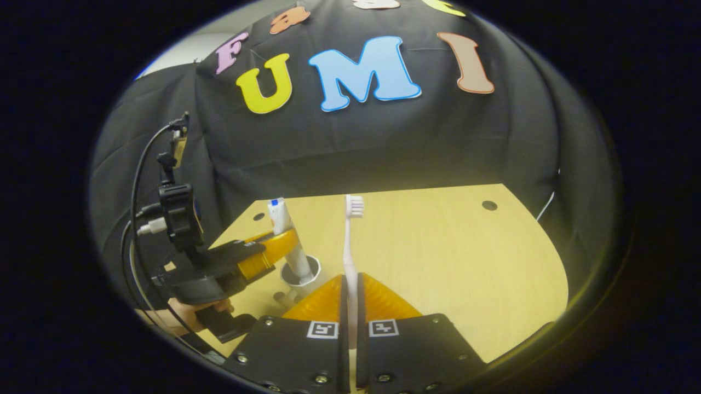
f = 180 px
From the viewpoint of this photo, pixel [380, 267] is 0.351 m away.
From the viewpoint of this photo, pixel [298, 108] is 0.612 m away.
From the viewpoint of this photo, pixel [392, 324] is 0.063 m away.
From the viewpoint of this photo, pixel [421, 152] is 0.559 m away.
From the viewpoint of this photo, pixel [406, 166] is 0.610 m away.
From the viewpoint of this photo, pixel [243, 163] is 0.807 m away.
From where the picture was taken, pixel [243, 125] is about 0.698 m away.
